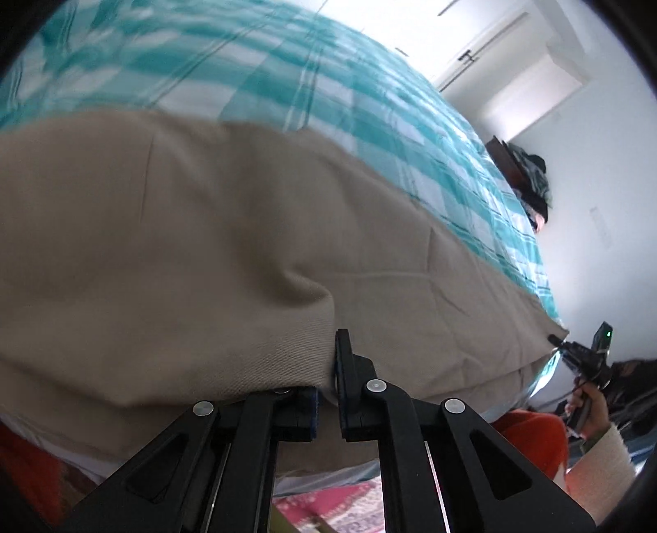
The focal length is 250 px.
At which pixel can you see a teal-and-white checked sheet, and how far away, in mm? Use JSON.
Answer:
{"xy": [287, 61], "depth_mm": 326}

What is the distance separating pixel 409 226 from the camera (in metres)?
0.25

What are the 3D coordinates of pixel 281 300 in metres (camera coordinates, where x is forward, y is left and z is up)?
(0.146, 0.025, -0.017)

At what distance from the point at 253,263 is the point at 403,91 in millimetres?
729

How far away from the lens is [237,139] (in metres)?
0.19

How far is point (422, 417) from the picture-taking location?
0.220 ft

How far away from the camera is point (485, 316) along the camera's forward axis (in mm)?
261

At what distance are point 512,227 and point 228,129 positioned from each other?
2.317 feet

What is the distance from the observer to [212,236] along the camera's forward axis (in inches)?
5.84

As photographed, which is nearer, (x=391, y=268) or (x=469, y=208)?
(x=391, y=268)

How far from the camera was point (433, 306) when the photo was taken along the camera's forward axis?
224 mm

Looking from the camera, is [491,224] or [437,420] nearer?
[437,420]

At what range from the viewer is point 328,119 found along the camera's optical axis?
0.29m

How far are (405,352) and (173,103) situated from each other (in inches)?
12.97

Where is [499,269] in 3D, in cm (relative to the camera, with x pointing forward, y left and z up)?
(39.2, -32.8, 0.4)

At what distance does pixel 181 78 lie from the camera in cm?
20.2

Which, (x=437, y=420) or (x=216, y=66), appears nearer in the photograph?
(x=437, y=420)

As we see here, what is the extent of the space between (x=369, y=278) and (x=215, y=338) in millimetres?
126
